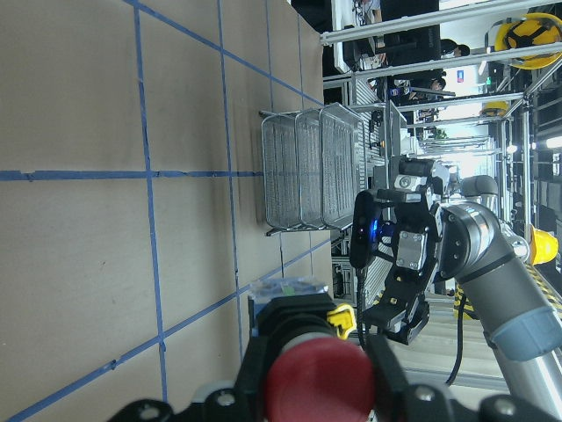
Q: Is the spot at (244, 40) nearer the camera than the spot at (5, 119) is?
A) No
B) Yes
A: A
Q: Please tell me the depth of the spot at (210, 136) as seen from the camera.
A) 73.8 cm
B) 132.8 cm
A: A
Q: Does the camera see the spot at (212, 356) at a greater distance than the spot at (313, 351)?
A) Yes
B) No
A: A
